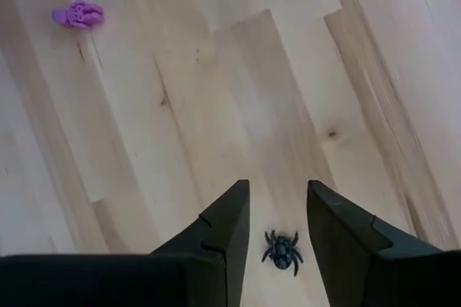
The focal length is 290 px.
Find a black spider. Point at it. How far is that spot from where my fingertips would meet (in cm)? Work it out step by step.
Where the fingertips would meet: at (285, 197), depth: about 10.9 cm
Black spider: at (281, 250), depth: about 19.3 cm
Ahead = object depth - fingertip depth = 19.3 - 10.9 = 8.4 cm
Right of the fingertips: about 0.6 cm
Down from the fingertips: about 5.0 cm
Total distance = sqrt(ahead^2 + right^2 + down^2) = sqrt(8.4^2 + 0.6^2 + 5.0^2) = 9.8 cm
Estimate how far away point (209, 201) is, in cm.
20.1
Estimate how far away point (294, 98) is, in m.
0.188
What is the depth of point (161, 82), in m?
0.202
